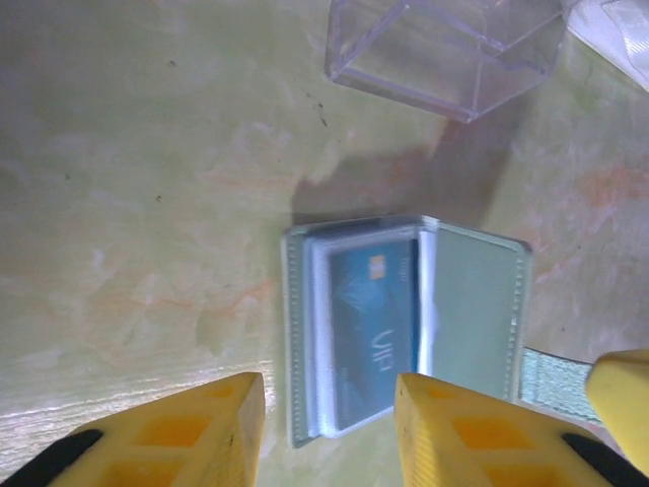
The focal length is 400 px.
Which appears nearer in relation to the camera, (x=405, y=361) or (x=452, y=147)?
(x=405, y=361)

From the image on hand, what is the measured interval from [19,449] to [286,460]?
109mm

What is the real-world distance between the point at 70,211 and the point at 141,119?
0.039 metres

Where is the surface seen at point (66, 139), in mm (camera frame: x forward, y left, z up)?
(125, 82, 33)

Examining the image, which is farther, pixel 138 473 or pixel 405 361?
pixel 405 361

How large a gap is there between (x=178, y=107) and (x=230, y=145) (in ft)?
0.076

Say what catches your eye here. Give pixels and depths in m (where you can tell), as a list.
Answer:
- clear plastic box [446,52]
- blue card [370,325]: 0.189 m

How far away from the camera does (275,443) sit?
0.186 metres

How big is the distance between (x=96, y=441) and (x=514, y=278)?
0.155 metres

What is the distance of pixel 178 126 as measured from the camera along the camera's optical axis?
14.4 cm

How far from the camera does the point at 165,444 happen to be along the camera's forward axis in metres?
0.071

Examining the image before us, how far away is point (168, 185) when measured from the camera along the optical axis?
0.145 meters

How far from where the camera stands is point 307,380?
0.178 m

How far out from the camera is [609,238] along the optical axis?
37.1 centimetres

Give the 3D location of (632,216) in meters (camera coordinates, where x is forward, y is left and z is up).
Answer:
(0.394, -0.307, 0.027)

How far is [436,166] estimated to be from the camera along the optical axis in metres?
0.223

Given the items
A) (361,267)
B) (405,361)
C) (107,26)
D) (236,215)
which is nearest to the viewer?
(107,26)

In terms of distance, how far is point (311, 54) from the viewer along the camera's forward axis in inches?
6.70
